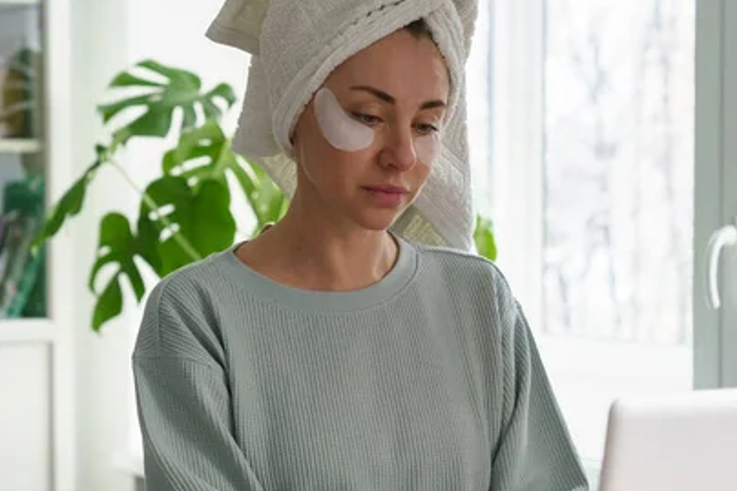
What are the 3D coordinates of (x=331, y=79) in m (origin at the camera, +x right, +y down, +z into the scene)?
(-0.04, -0.17, 1.75)

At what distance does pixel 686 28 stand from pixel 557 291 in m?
0.70

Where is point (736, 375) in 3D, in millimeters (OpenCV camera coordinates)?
(609, 215, 2781)

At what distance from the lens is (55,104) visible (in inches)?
143

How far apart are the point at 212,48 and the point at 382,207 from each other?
7.59 ft

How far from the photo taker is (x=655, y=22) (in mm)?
3357

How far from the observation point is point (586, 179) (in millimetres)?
3593

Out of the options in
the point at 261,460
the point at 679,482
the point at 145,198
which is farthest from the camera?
the point at 145,198

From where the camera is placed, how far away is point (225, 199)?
319 cm

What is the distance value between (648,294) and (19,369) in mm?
1356

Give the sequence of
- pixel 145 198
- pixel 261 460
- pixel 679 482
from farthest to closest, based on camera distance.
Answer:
pixel 145 198 → pixel 261 460 → pixel 679 482

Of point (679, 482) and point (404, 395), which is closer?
point (679, 482)

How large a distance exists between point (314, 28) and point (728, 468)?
75cm

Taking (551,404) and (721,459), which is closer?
(721,459)

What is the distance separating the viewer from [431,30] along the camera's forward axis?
5.78ft

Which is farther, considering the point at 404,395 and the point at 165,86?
the point at 165,86

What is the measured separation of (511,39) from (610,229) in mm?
523

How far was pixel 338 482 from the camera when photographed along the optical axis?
67.2 inches

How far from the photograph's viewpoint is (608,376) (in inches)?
139

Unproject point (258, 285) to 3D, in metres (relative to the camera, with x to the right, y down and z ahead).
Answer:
(-0.12, 0.04, 1.77)

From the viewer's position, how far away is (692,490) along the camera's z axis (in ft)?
3.82

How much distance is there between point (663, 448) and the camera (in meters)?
1.14

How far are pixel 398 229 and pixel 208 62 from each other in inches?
81.1
